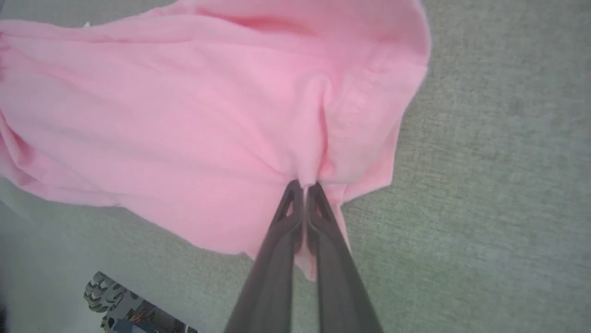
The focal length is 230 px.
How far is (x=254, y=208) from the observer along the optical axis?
12.6cm

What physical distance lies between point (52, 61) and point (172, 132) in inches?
5.42

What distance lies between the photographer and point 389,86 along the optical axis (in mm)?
99

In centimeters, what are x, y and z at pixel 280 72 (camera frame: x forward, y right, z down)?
(11.8, -0.7, -4.8)

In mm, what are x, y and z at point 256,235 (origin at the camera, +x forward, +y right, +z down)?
(127, -21, 39)

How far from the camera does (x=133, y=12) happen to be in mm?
164

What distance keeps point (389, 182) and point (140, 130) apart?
0.156 m

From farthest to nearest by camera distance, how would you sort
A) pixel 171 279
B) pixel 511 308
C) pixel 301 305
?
pixel 171 279 → pixel 301 305 → pixel 511 308

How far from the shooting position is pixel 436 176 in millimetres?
96

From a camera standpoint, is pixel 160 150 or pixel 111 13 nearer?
pixel 160 150

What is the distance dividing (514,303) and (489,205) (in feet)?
0.134

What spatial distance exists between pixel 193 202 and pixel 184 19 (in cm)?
11.2

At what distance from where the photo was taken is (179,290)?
0.164 m

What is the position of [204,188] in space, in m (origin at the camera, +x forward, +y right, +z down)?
(0.139, -0.054, 0.014)

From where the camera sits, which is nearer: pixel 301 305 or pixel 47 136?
pixel 301 305

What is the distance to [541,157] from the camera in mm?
83

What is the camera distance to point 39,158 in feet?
0.617

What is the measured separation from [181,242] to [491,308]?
17.4 centimetres

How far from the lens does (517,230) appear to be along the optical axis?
86mm

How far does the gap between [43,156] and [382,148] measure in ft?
0.883

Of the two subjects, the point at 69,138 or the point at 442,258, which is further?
the point at 69,138

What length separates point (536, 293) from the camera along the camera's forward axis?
0.084 meters

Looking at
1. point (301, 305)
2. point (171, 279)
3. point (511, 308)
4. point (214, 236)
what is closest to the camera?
point (511, 308)
